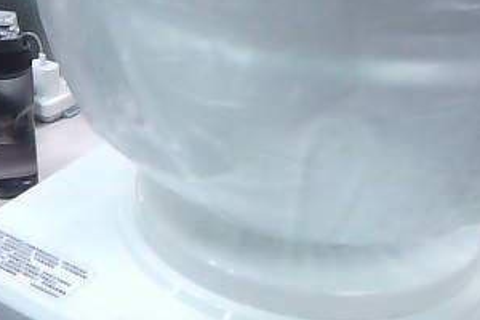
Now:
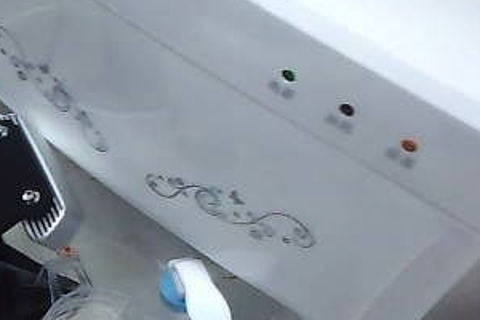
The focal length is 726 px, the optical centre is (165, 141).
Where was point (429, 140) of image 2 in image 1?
out of view
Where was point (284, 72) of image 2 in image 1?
out of view
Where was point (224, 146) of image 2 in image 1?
out of view
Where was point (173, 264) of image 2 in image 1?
out of view
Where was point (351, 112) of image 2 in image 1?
out of view
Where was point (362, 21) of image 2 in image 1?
out of view
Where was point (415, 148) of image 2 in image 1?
out of view
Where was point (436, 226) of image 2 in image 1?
out of view
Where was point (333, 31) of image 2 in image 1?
out of view
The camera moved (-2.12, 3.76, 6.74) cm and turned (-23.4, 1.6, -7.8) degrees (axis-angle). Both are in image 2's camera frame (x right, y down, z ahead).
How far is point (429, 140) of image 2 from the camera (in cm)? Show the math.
Same point in image 1: out of view, so can't triangulate
Estimated depth ~ 24.2 cm
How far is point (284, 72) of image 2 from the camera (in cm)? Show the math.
Same point in image 1: out of view, so can't triangulate
Estimated depth ~ 26.0 cm
